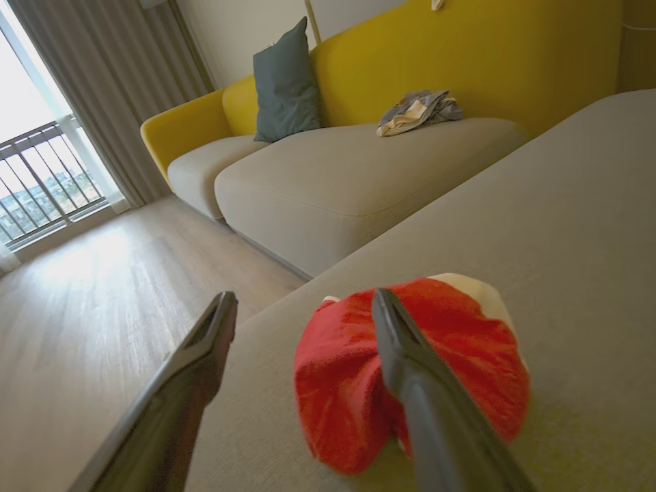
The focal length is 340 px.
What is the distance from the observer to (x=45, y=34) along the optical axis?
7.691 ft

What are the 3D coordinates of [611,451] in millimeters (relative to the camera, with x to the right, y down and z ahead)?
(167, 121, 206)

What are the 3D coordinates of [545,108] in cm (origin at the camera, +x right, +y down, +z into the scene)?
(49.8, -31.5, 80.7)

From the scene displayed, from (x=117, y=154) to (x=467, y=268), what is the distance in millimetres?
3237

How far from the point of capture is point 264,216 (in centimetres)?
105.8

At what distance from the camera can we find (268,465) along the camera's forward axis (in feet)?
0.882

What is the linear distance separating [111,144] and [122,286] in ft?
5.941

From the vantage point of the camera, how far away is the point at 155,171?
2999 mm

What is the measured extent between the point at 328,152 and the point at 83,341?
1.184 metres

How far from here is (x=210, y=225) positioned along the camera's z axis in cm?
190.0

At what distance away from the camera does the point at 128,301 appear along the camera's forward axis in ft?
4.644

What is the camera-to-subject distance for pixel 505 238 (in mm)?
405

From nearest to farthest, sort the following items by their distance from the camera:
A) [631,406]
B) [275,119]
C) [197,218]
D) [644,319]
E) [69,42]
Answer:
1. [631,406]
2. [644,319]
3. [275,119]
4. [197,218]
5. [69,42]

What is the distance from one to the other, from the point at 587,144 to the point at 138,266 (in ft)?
6.115

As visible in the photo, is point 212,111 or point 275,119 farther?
point 212,111

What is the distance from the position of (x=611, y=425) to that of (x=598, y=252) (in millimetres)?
185

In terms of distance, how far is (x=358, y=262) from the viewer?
0.465 m

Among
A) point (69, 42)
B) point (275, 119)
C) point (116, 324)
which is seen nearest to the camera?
point (116, 324)

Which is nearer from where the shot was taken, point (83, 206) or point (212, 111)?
point (212, 111)

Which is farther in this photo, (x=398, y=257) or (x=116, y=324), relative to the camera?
(x=116, y=324)

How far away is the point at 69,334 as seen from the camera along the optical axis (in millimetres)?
1333

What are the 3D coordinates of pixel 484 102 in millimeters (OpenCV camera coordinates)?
(402, -371, 902)

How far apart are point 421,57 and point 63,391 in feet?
4.983
